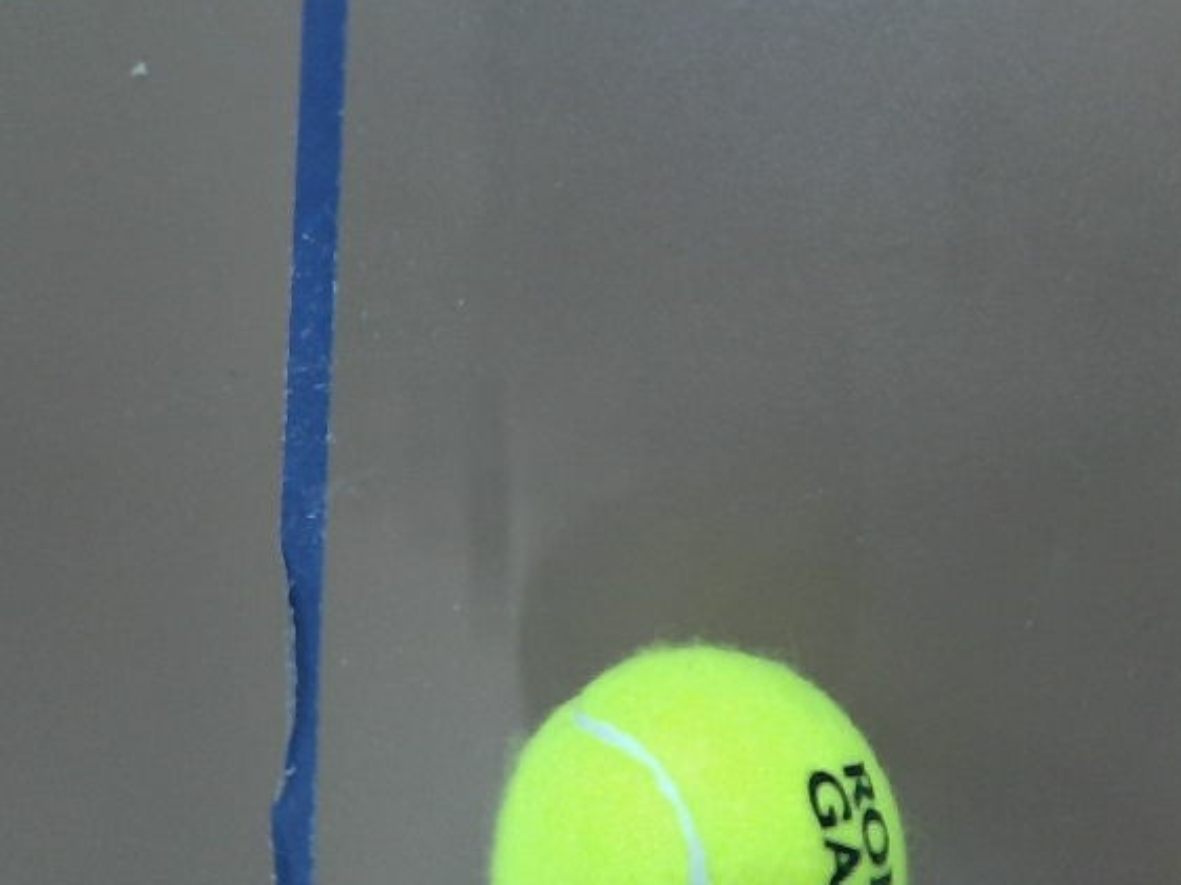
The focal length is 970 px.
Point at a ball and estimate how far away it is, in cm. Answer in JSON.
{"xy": [701, 768], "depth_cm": 14.8}
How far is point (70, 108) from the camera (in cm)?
21.1
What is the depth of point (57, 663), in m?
0.215
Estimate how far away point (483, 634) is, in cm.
20.5
